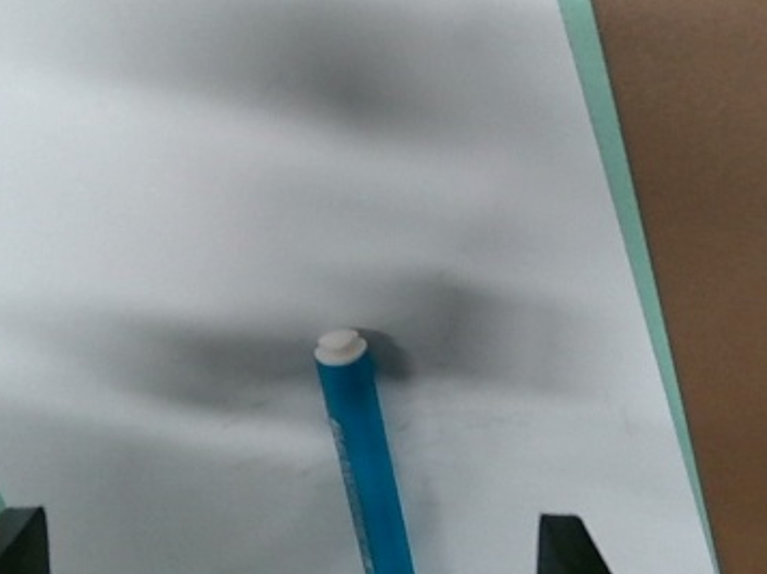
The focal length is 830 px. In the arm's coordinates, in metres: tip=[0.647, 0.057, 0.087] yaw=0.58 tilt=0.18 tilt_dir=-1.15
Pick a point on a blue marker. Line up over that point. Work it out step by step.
Blue marker: at (342, 355)
Where the gripper would land: (321, 364)
Offset right in the image ≈ 0.007 m
Offset up in the image ≈ 0.003 m
Image right, in the arm's axes = (cos(yaw), sin(yaw)) = (cos(0.58), sin(0.58)) = (0.836, 0.548)
Image up, in the arm's axes = (-sin(yaw), cos(yaw)) = (-0.548, 0.836)
Move = offset right * image right + offset up * image up = 0.007 * (0.836, 0.548) + 0.003 * (-0.548, 0.836) = (0.004, 0.006) m
Goal = tip + move = (0.647, 0.057) + (0.004, 0.006) = (0.651, 0.063) m
Distance to move = sqrt(0.004^2 + 0.006^2) = 0.007 m
Already lined up (within 0.02 m)? 0.007 < 0.02, so yes
